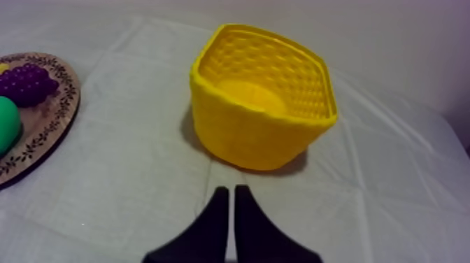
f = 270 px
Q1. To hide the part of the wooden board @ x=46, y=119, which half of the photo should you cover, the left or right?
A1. left

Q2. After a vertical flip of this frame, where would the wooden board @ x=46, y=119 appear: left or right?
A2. left

